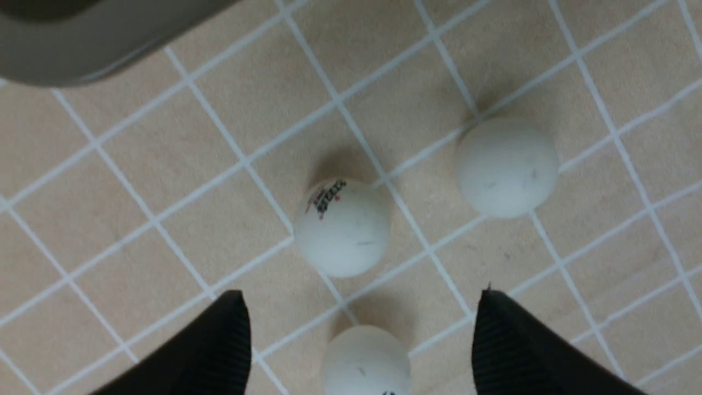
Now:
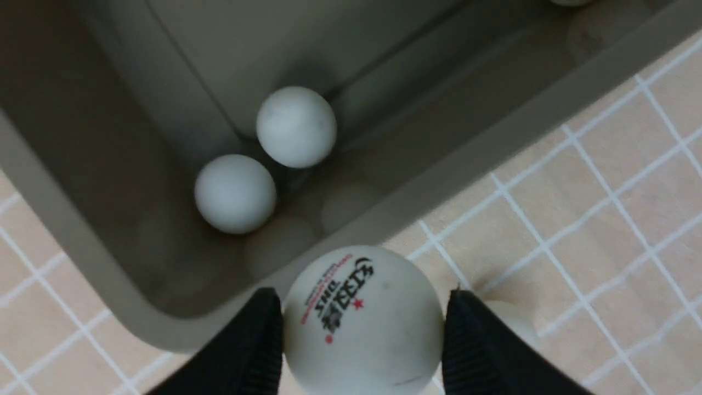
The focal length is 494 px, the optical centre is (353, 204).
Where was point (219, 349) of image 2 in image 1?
on the gripper
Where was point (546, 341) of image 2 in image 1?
[560, 183]
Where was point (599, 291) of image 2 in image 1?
[636, 123]
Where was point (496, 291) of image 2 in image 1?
[506, 110]
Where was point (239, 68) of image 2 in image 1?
out of view
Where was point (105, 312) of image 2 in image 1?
out of view
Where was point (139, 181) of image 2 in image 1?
out of view
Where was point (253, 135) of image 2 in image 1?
out of view
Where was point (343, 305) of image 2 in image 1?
moved
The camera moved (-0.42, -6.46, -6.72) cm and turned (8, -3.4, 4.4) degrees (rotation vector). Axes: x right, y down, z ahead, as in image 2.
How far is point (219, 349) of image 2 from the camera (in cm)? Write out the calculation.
In image 1: it moves with the camera, so can't triangulate
Estimated depth ≈ 8.7 cm
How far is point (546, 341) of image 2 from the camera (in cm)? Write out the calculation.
In image 1: (560, 183)
Lens distortion: small
Without the rotation = (560, 183) rotated by (-8, 3.4, -4.4) degrees = (596, 235)
Shift in y = 235 − 341 = -106 px
Pixels from centre = 235 − 204 = 31 px
Depth = (focal length × move down − pixels from centre × move ahead) ÷ shift = (494 × (-6.46) − 31 × (-6.72)) ÷ (-106) = (-3191.24 − (-208.32)) ÷ (-106) = -2982.92 ÷ (-106) = 28.1 cm
